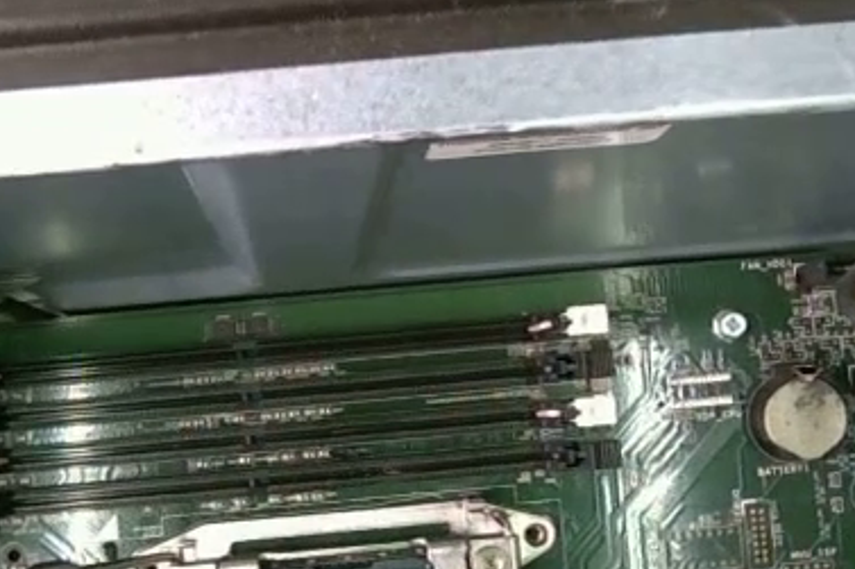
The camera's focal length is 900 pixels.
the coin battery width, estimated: 2.3 centimetres
